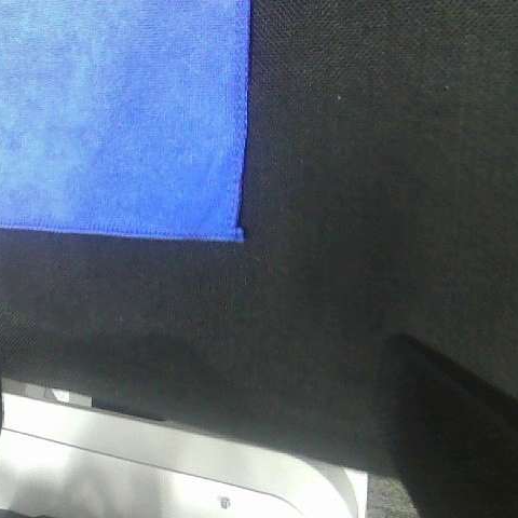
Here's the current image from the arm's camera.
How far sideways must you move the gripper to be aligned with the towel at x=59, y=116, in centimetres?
left by 5.8 centimetres

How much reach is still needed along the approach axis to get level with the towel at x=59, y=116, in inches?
6.8 inches

